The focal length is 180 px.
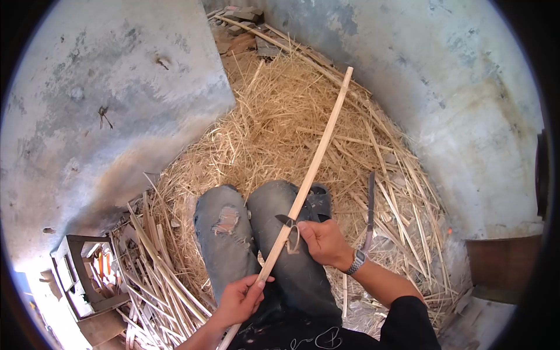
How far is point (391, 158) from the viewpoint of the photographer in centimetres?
80.3

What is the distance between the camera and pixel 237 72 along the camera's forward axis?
3.182 ft

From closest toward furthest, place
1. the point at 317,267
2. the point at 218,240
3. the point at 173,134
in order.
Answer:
1. the point at 218,240
2. the point at 317,267
3. the point at 173,134

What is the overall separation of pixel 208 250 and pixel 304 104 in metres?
0.768

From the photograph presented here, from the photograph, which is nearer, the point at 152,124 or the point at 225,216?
the point at 225,216

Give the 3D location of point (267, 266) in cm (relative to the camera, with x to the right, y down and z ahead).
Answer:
(-1.3, 17.3, 31.1)

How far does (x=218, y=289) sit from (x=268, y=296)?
157 mm

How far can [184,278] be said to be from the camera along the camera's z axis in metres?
0.733

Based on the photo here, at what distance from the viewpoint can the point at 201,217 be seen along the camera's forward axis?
0.330 meters

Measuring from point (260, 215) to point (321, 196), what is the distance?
466 millimetres

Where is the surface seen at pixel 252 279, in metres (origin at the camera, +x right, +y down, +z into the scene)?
(-0.042, 0.200, 0.305)

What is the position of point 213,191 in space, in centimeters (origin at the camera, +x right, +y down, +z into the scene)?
(-12.3, 3.3, 35.3)

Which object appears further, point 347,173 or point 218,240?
point 347,173

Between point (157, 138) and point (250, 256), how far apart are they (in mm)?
627

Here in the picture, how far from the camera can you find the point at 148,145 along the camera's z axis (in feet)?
2.063

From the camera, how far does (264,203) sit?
1.129 feet

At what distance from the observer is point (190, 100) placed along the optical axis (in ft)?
2.014

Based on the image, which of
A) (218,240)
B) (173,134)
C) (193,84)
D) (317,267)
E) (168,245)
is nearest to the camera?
(218,240)

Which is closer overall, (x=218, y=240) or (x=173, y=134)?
(x=218, y=240)

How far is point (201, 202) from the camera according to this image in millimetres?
338

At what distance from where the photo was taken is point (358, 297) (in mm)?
692

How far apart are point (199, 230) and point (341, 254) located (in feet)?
0.954

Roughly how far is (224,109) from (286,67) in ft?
1.378
